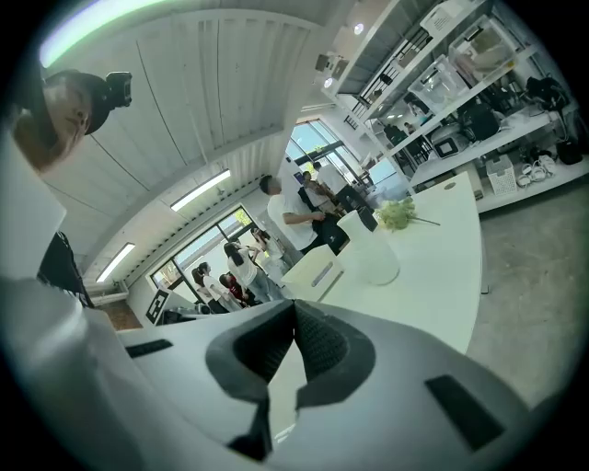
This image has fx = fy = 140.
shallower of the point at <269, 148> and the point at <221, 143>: The point at <221, 143>.
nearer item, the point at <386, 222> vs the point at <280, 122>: The point at <386, 222>.
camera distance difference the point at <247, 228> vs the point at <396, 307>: 369 cm.
